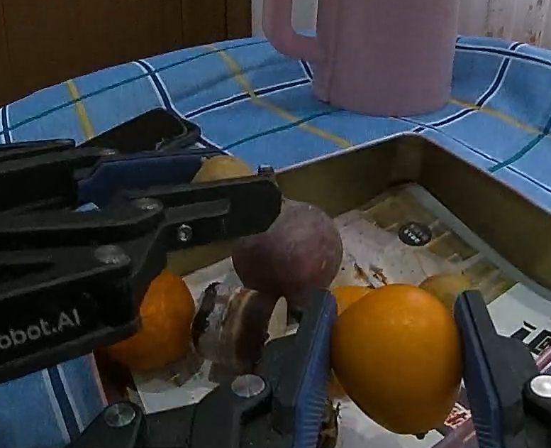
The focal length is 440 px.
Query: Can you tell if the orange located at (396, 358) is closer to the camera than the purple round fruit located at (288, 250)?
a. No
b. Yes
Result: b
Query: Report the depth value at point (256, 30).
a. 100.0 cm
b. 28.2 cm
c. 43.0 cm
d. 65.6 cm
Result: a
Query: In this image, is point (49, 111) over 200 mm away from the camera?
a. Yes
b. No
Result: a
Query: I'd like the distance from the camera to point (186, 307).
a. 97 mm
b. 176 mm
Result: b
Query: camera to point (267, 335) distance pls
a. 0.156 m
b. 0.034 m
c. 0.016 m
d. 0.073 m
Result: a
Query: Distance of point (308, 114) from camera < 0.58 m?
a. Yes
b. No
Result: a
